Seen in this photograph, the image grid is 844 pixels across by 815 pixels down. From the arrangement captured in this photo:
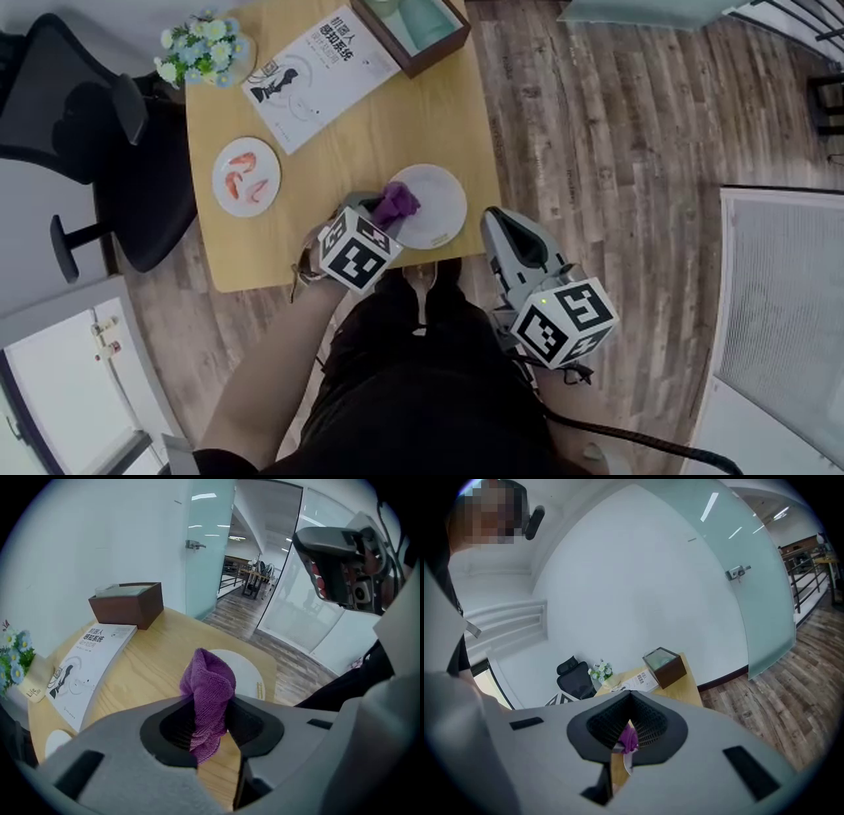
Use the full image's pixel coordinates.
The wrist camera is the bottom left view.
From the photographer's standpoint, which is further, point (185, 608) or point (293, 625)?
point (293, 625)

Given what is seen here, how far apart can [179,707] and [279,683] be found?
4.490ft

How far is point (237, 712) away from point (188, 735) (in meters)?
0.050

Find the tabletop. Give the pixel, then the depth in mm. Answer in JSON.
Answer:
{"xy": [151, 666], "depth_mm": 179}

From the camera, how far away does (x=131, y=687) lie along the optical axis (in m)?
0.142

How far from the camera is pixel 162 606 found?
312 mm

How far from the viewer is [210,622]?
62.61 inches

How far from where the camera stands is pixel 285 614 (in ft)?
4.338

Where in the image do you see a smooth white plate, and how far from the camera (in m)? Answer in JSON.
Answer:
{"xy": [249, 671], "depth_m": 0.196}

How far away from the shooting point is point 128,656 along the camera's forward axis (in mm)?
181

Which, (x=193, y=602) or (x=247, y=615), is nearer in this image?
(x=193, y=602)

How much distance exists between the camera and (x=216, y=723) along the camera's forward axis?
0.080 m

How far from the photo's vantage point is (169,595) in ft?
2.800

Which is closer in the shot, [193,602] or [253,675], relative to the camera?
[253,675]

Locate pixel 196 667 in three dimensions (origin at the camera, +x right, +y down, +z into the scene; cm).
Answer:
(-1.3, 2.0, 9.1)

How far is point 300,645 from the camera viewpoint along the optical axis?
4.760 ft

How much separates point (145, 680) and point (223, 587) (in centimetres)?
330.8

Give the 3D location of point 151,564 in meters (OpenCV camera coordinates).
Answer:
(-0.439, -0.618, 0.561)

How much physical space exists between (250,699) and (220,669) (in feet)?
0.135
